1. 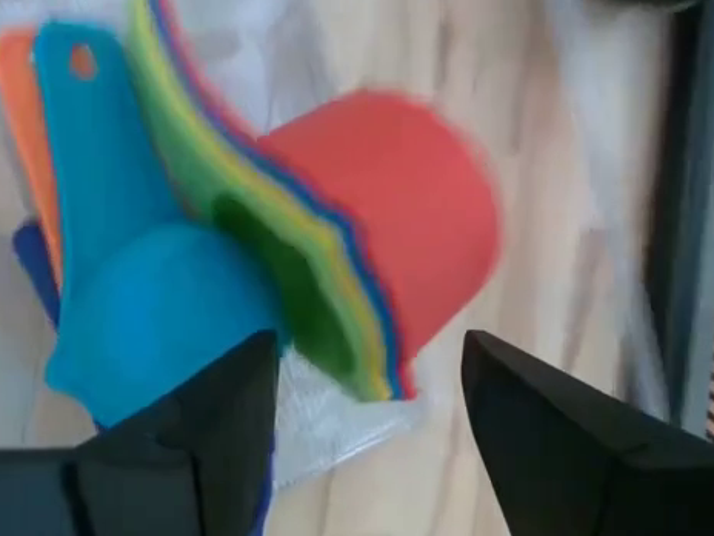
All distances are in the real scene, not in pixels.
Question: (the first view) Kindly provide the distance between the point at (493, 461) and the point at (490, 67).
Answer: 21.8 centimeters

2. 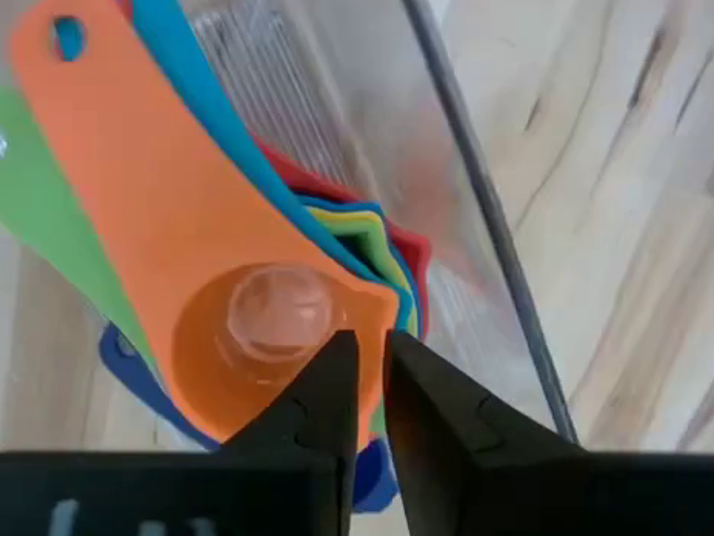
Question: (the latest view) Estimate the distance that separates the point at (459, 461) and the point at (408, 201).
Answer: 14.1 centimeters

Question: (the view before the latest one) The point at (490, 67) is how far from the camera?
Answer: 25.6 centimeters

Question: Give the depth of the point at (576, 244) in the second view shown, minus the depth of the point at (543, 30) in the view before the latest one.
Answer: -6.2 centimeters

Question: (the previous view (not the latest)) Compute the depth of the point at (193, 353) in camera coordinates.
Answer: 11.8 centimeters

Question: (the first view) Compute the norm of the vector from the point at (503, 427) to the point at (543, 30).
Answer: 25.4 centimeters

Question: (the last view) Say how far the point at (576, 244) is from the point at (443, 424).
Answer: 16.5 centimeters

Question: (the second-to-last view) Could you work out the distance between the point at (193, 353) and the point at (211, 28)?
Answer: 13.9 centimeters

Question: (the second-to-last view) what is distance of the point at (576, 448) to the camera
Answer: 6.8 centimeters

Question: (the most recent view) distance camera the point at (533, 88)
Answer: 19.0 centimeters

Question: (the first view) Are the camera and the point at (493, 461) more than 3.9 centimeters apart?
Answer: Yes

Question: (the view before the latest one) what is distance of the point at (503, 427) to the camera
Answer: 8.7 centimeters

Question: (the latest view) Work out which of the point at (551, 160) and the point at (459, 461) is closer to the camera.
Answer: The point at (459, 461)

